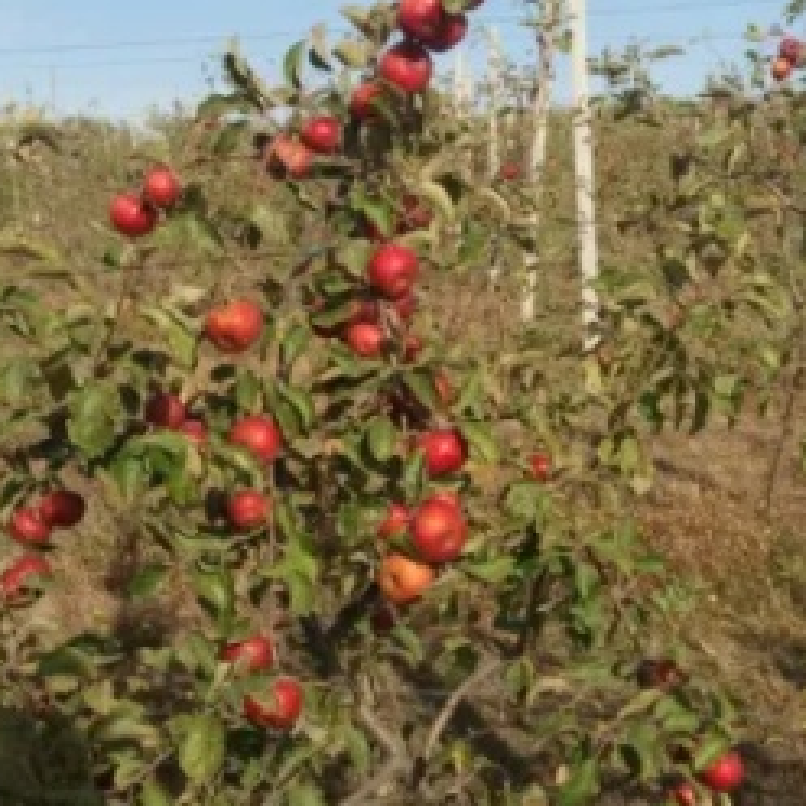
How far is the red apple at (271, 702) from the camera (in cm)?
184.7
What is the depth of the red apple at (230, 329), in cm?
182.7
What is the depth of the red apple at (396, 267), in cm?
185.5
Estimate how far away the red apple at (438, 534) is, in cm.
188.7
